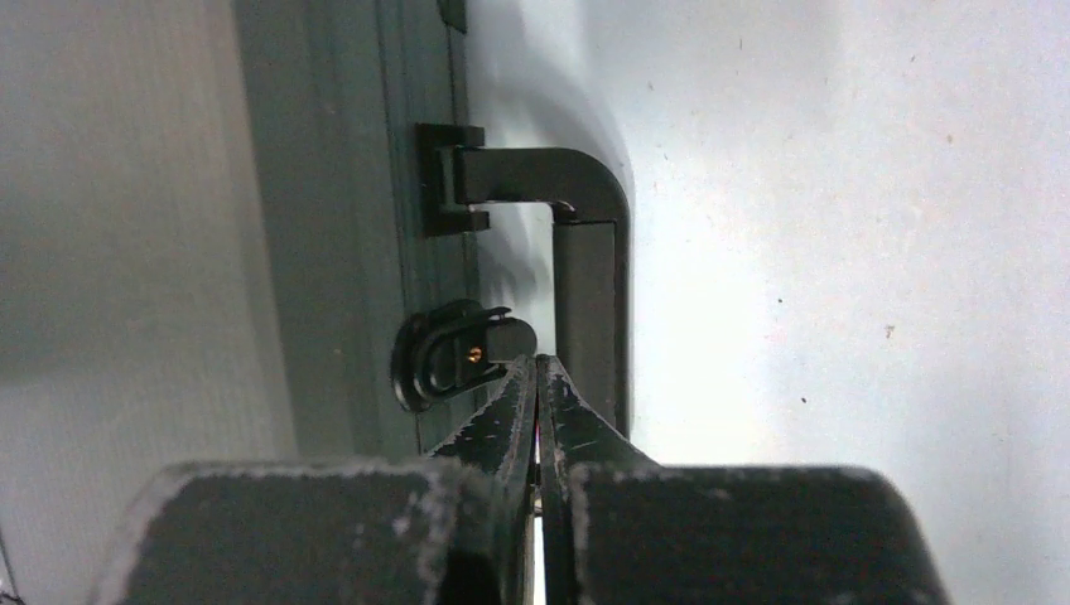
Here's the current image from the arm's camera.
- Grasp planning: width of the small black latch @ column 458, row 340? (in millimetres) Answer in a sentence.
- The span of the small black latch @ column 458, row 340 from edge to edge is 31 mm.
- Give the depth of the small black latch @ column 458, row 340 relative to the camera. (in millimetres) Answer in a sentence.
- From where the picture was taken, the small black latch @ column 458, row 340 is about 182 mm away.
